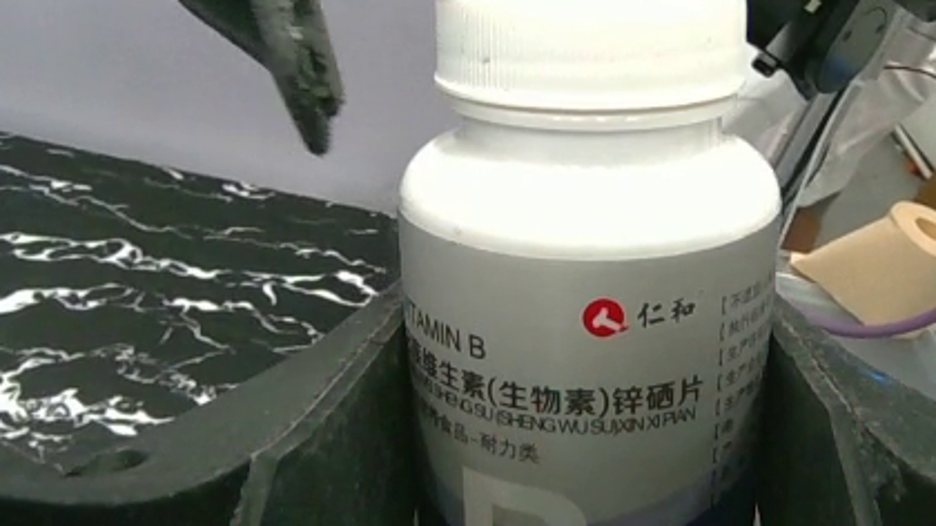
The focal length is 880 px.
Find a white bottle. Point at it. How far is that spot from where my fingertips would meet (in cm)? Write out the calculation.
Where the fingertips would meet: pixel (587, 301), depth ≈ 14.9 cm
White bottle: pixel (582, 210), depth ≈ 9.6 cm
Ahead = object depth - fingertip depth = 9.6 - 14.9 = -5.3 cm
Right of the fingertips ≈ 0.0 cm
Down from the fingertips ≈ -1.6 cm
Distance = √(ahead² + right² + down²) = √((-5.3)² + 0.0² + (-1.6)²) = 5.5 cm
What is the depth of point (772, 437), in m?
0.120
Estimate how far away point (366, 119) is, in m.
0.751
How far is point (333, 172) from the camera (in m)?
0.772
